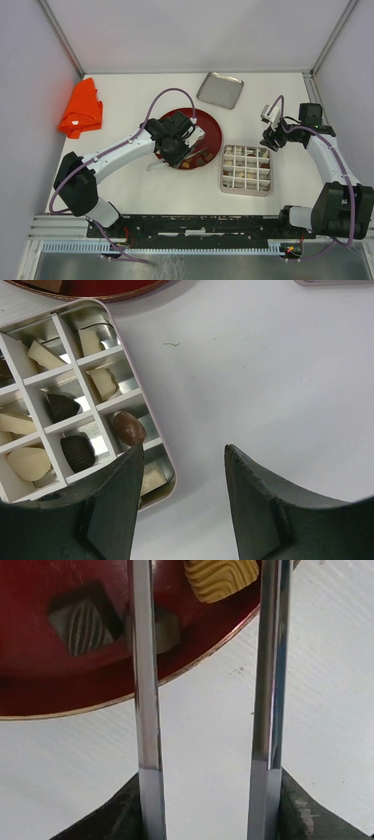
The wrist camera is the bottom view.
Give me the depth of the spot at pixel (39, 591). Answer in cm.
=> 21.8 centimeters
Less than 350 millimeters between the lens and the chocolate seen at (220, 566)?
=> Yep
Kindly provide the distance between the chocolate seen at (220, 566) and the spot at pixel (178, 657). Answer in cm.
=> 4.7 centimeters
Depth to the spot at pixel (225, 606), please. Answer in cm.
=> 20.5 centimeters
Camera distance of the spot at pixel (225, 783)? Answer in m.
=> 0.273 meters
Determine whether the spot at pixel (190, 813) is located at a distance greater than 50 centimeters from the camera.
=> Nope
